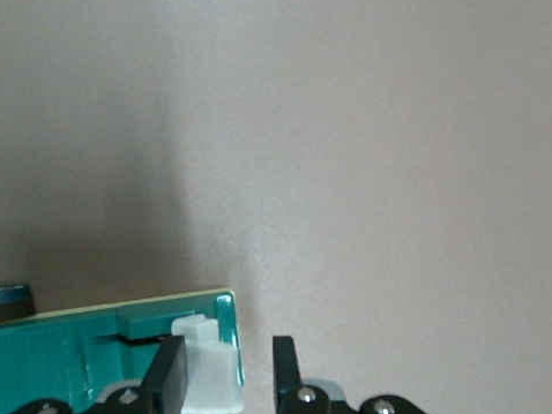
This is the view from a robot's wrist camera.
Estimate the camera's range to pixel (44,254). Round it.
21cm.
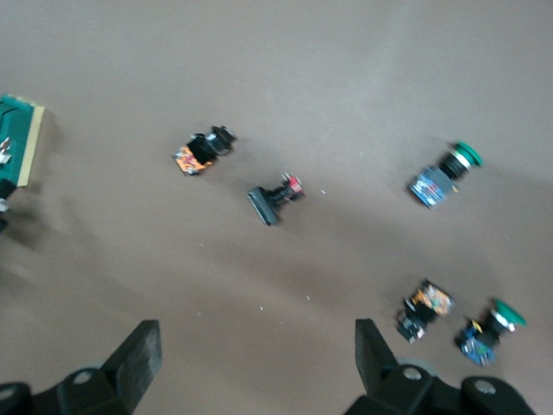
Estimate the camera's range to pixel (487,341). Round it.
40cm.
